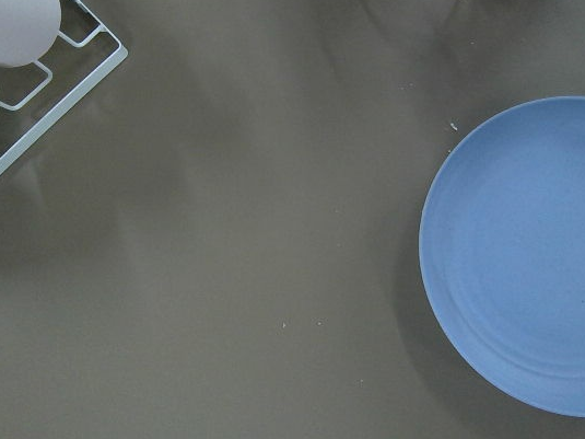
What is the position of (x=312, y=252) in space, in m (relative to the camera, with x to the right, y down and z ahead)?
(0.015, 0.025, 0.394)

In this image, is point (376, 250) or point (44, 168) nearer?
point (376, 250)

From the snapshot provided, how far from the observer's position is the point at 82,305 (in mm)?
402

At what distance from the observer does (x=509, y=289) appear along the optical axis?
37.5 cm

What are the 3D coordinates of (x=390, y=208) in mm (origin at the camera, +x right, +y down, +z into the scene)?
(77, -9, 394)

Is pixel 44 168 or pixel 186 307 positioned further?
pixel 44 168

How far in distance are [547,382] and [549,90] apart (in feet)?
0.736

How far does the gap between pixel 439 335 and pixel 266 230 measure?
0.153m

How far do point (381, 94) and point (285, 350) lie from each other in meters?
0.215

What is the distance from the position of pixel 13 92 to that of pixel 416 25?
0.337 meters

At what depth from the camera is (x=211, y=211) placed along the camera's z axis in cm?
40.5

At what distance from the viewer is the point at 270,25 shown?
423mm

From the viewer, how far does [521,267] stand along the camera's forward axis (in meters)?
0.377

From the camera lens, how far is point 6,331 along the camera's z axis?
0.404 metres

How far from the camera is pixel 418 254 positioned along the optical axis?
1.272ft

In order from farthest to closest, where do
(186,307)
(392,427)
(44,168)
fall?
(44,168)
(186,307)
(392,427)

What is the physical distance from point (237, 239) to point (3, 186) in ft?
0.648

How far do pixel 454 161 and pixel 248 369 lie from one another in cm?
21.8

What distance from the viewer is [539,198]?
15.06 inches

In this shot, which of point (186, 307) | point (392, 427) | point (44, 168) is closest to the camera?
point (392, 427)

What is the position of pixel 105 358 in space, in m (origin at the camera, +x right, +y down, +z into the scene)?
(-0.143, 0.106, 0.395)

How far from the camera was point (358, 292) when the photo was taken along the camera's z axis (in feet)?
1.270
